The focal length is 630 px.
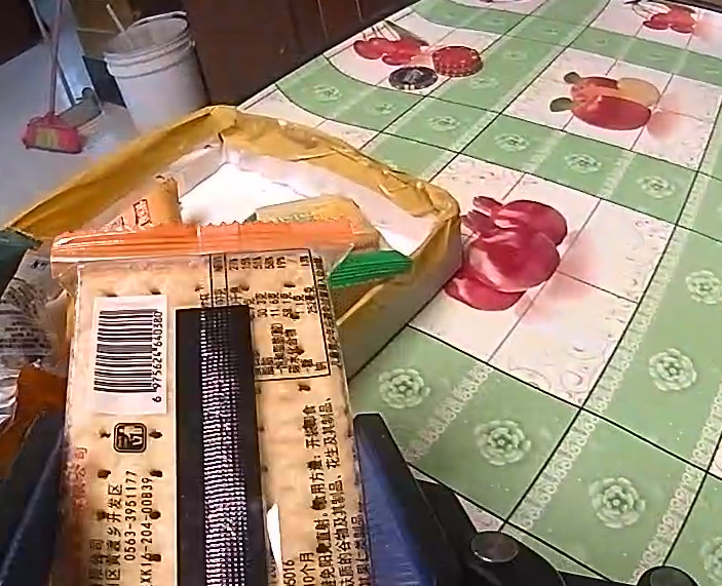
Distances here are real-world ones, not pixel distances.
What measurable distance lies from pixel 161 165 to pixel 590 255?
0.815 ft

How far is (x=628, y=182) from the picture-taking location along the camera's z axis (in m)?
0.35

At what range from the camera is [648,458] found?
223mm

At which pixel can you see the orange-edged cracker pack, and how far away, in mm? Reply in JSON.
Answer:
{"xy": [205, 480], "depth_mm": 101}

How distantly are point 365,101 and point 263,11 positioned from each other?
1230 millimetres

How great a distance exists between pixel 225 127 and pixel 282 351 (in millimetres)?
278

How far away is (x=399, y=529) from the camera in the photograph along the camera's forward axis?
0.281ft

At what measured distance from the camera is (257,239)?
0.14 m

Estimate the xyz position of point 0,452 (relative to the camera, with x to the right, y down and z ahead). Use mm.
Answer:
(-142, 67, 219)

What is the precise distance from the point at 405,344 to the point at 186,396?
0.578 feet

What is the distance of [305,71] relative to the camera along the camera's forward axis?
465 millimetres

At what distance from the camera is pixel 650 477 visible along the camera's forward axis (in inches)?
8.51

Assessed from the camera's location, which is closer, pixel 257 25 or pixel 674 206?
pixel 674 206

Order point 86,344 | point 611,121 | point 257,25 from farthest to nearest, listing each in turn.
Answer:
1. point 257,25
2. point 611,121
3. point 86,344

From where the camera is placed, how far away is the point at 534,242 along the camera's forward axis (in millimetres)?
317

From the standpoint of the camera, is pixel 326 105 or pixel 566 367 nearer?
pixel 566 367

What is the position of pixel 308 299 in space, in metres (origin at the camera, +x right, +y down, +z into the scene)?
(-0.011, 0.001, 0.129)

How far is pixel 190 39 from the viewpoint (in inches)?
71.57
